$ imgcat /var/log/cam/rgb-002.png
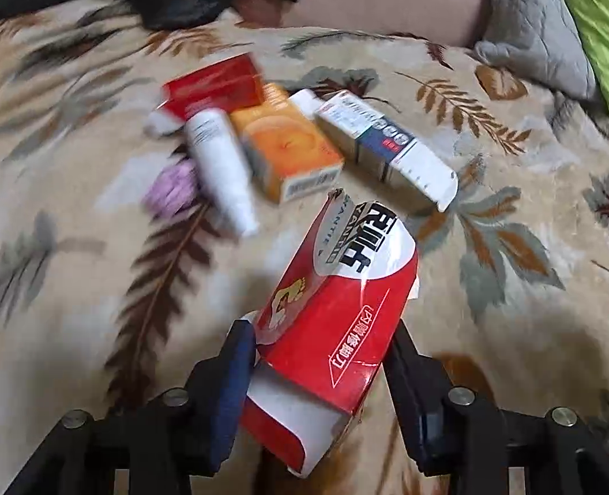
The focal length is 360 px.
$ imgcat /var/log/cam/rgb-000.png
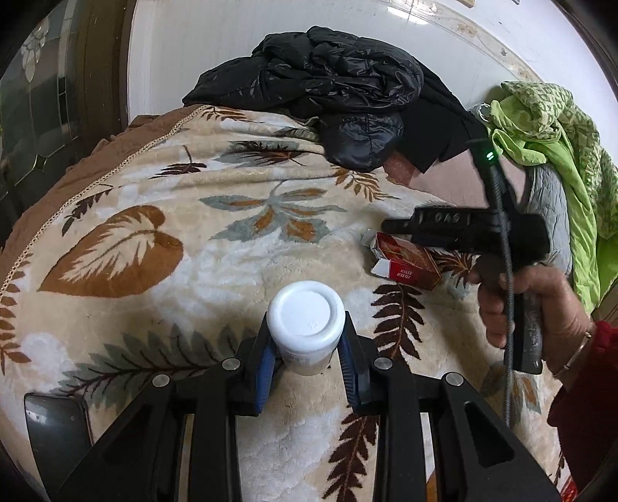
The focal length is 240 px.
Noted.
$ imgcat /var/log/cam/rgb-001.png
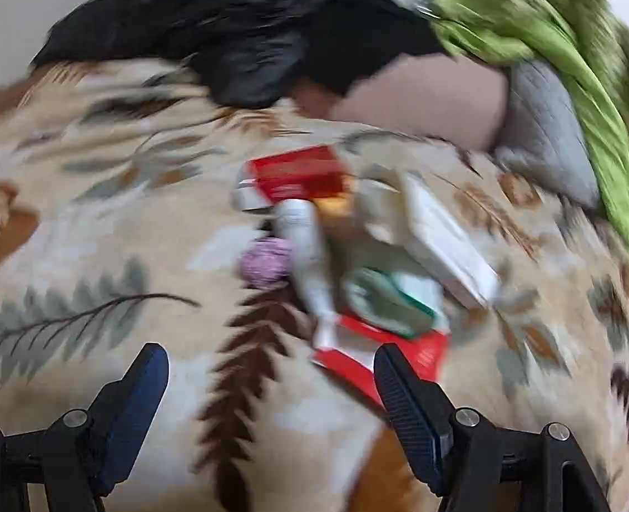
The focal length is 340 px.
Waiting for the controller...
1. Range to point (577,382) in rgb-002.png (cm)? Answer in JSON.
{"result_cm": 16.7}
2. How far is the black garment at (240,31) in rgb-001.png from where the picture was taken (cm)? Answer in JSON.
{"result_cm": 41.6}
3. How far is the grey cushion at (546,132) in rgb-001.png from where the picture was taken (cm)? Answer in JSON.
{"result_cm": 52.7}
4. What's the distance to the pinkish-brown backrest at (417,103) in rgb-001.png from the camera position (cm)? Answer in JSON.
{"result_cm": 57.9}
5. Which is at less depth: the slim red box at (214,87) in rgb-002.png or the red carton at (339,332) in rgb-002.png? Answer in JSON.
{"result": "red carton"}
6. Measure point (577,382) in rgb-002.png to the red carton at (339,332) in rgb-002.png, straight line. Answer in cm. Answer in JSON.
{"result_cm": 19.2}
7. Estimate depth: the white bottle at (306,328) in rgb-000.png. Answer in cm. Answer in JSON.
{"result_cm": 8.3}
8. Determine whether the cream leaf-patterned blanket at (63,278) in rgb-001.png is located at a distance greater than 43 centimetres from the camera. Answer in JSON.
{"result": false}
